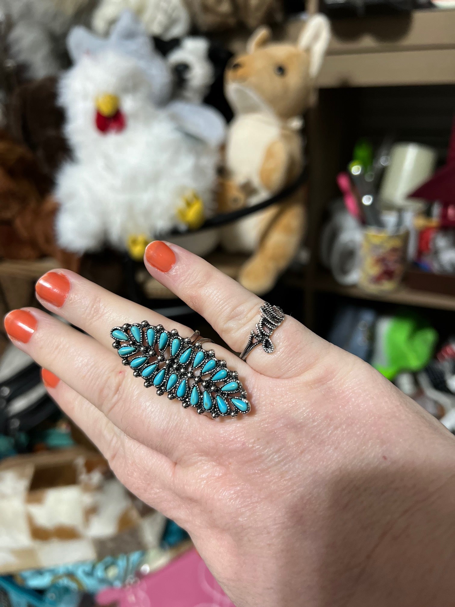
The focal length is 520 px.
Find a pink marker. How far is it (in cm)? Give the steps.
Pixel: (349, 196)
Edge pixels: (339, 173), (361, 222)
Span in the image = sqrt((361 - 339)^2 + (222 - 173)^2) = 54 px
True span: about 6.8 cm
Distance = focal length * true span / span in the image = 520 * 6.8 / 54 = 65.5 cm
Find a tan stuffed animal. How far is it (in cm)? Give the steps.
Pixel: (270, 145)
Edge pixels: (258, 291), (270, 31)
Span in the image = sqrt((270 - 258)^2 + (291 - 31)^2) = 260 px
True span: about 29.2 cm
Distance = focal length * true span / span in the image = 520 * 29.2 / 260 = 58.4 cm
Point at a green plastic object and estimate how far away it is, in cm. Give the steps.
Pixel: (403, 345)
Edge pixels: (373, 366), (429, 326)
Span in the image = sqrt((429 - 373)^2 + (366 - 326)^2) = 69 px
True span: about 9.5 cm
Distance = focal length * true span / span in the image = 520 * 9.5 / 69 = 71.6 cm
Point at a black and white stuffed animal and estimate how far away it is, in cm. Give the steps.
Pixel: (197, 70)
Edge pixels: (174, 38), (231, 118)
Span in the image = sqrt((231 - 174)^2 + (118 - 38)^2) = 98 px
True span: about 10.9 cm
Distance = focal length * true span / span in the image = 520 * 10.9 / 98 = 57.8 cm
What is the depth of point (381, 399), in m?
0.360
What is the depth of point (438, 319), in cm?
78.2
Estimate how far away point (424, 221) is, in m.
0.626
